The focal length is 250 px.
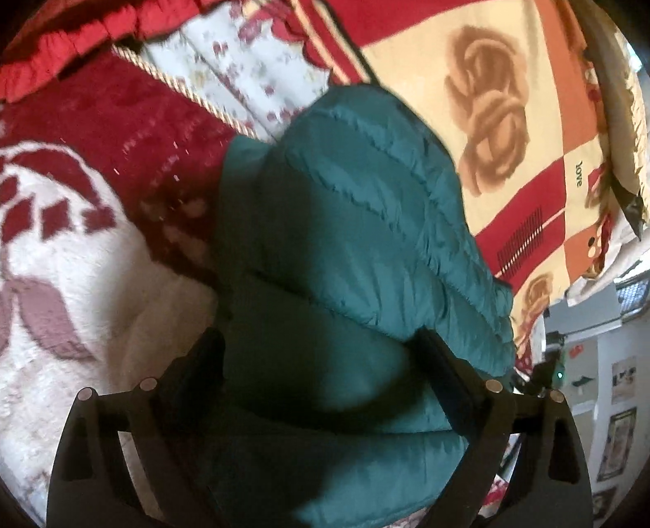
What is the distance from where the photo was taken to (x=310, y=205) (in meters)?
0.092

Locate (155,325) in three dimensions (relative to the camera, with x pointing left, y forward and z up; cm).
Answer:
(8.1, 9.9, -2.9)

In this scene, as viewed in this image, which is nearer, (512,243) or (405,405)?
(405,405)

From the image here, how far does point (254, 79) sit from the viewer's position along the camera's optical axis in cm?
15.9

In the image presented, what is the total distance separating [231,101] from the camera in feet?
0.548

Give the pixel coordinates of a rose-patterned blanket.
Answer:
(510, 100)

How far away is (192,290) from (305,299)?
2.69 inches

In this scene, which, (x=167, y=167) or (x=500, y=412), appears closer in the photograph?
(x=500, y=412)

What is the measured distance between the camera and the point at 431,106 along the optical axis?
0.196 meters

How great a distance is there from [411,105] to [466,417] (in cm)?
23.9

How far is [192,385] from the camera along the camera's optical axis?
71 millimetres

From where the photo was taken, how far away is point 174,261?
0.120 m

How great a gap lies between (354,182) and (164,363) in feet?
0.378

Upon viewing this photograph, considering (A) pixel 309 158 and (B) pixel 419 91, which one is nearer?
(A) pixel 309 158

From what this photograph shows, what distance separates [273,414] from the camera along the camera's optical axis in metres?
0.074

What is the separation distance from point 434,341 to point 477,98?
26.6 centimetres

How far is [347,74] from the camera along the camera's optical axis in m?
0.166

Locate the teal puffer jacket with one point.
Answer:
(349, 228)

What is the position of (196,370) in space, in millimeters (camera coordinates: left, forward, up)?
(45, 76, -38)
